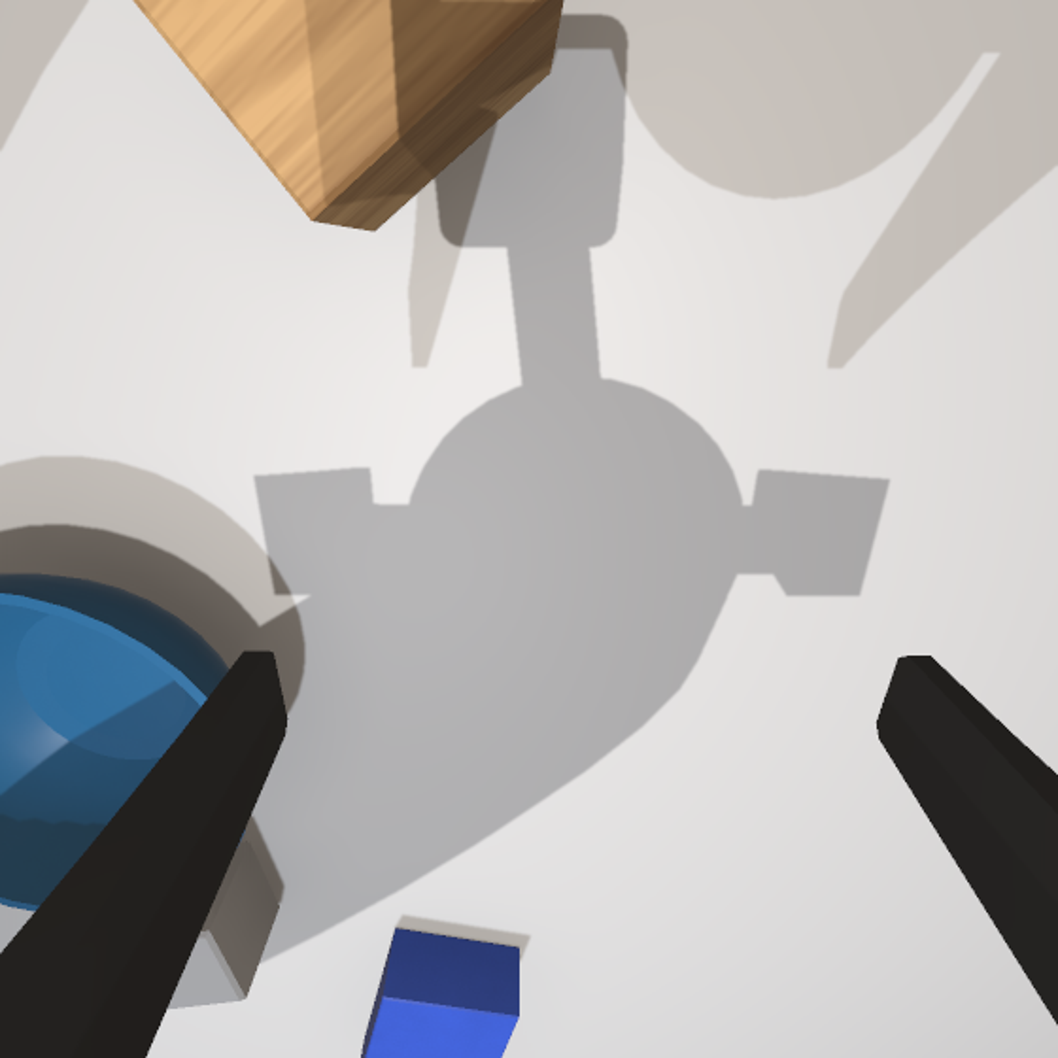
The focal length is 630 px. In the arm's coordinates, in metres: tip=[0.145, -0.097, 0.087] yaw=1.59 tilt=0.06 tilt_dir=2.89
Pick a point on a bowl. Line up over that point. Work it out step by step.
Bowl: at (84, 716)
Where the gripper would land: (554, 495)
Offset right in the image ≈ -0.152 m
Offset up in the image ≈ -0.076 m
Image right, in the arm's axes = (cos(yaw), sin(yaw)) = (cos(1.59), sin(1.59)) = (-0.019, 1.000)
Image up, in the arm's axes = (-sin(yaw), cos(yaw)) = (-1.000, -0.019)
Move = offset right × image right + offset up × image up = -0.152 × (-0.019, 1.000) + (-0.076) × (-1.000, -0.019) = (0.079, -0.151) m
Goal = tip + move = (0.145, -0.097) + (0.079, -0.151) = (0.224, -0.248) m
Distance to move = √(0.079² + (-0.151)²) = 0.170 m
Lined up before the move (within 0.02 m)? 0.170 ≥ 0.02, so no
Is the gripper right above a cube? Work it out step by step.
Cube: at (361, 85)
Where the gripper would land: (554, 495)
Offset right in the image ≈ -0.035 m
Offset up in the image ≈ 0.088 m
Image right, in the arm's axes = (cos(yaw), sin(yaw)) = (cos(1.59), sin(1.59)) = (-0.019, 1.000)
Image up, in the arm's axes = (-sin(yaw), cos(yaw)) = (-1.000, -0.019)
Move = offset right × image right + offset up × image up = -0.035 × (-0.019, 1.000) + 0.088 × (-1.000, -0.019) = (-0.087, -0.037) m
Goal = tip + move = (0.145, -0.097) + (-0.087, -0.037) = (0.058, -0.134) m
Distance to move = √((-0.087)² + (-0.037)²) = 0.095 m
Lined up (within 0.02 m)? 0.095 ≥ 0.02, so no
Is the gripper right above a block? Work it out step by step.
Block: at (444, 998)
Where the gripper would land: (554, 495)
Offset right in the image ≈ -0.038 m
Offset up in the image ≈ -0.192 m
Image right, in the arm's axes = (cos(yaw), sin(yaw)) = (cos(1.59), sin(1.59)) = (-0.019, 1.000)
Image up, in the arm's axes = (-sin(yaw), cos(yaw)) = (-1.000, -0.019)
Move = offset right × image right + offset up × image up = -0.038 × (-0.019, 1.000) + (-0.192) × (-1.000, -0.019) = (0.193, -0.034) m
Goal = tip + move = (0.145, -0.097) + (0.193, -0.034) = (0.338, -0.131) m
Distance to move = √(0.193² + (-0.034)²) = 0.196 m
Lined up (within 0.02 m)? 0.196 ≥ 0.02, so no
